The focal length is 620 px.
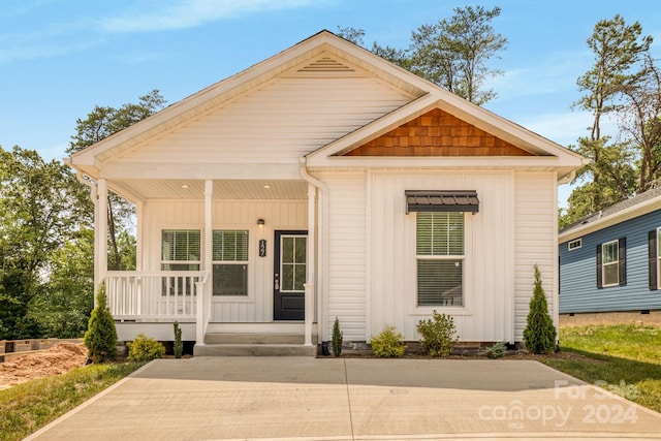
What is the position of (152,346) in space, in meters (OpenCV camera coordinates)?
(-2.77, 1.96, 9.63)

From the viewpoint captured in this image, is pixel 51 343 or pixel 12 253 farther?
pixel 12 253

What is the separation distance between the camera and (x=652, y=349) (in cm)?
1072

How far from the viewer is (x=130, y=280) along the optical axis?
10891 mm

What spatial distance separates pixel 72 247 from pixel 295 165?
711 inches

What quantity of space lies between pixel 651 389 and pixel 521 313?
3104mm

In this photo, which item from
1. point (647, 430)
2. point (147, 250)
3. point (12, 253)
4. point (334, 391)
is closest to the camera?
point (647, 430)

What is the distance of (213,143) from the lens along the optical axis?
34.6 feet

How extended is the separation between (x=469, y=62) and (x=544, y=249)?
1933 centimetres

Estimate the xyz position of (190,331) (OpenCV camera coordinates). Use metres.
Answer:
(-2.27, 1.79, 10.07)

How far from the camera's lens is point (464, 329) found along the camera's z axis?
991cm

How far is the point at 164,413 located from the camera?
6105 mm

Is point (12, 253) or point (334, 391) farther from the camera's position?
point (12, 253)

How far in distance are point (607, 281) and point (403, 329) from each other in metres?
10.6

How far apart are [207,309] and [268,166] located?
255cm

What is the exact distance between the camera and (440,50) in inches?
1070

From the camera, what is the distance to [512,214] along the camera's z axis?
9.98m

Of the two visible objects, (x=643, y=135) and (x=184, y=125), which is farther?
(x=643, y=135)

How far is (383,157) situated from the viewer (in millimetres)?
9922

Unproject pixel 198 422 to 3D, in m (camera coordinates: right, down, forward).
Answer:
(-1.22, 1.87, 5.73)

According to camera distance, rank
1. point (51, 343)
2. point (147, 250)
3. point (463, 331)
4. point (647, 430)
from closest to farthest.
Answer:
point (647, 430)
point (463, 331)
point (147, 250)
point (51, 343)

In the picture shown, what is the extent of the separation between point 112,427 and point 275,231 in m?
7.08

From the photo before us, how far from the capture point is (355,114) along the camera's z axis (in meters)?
10.7
